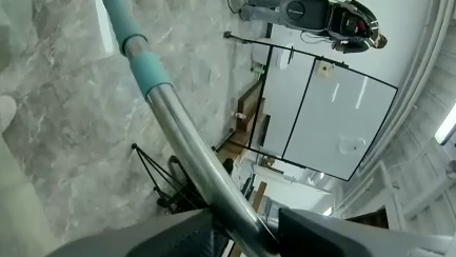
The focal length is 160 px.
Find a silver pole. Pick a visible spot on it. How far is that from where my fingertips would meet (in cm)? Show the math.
Where the fingertips would meet: at (257, 207), depth: about 11.0 cm
Silver pole: at (236, 213), depth: about 9.1 cm
Forward = object depth - fingertip depth = 9.1 - 11.0 = -1.9 cm
Right of the fingertips: about -1.4 cm
Down from the fingertips: about -0.5 cm
Total distance = sqrt(forward^2 + right^2 + down^2) = sqrt((-1.9)^2 + (-1.4)^2 + (-0.5)^2) = 2.4 cm
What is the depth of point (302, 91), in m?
2.821
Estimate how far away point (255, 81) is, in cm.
282.7
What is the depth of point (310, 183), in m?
3.897
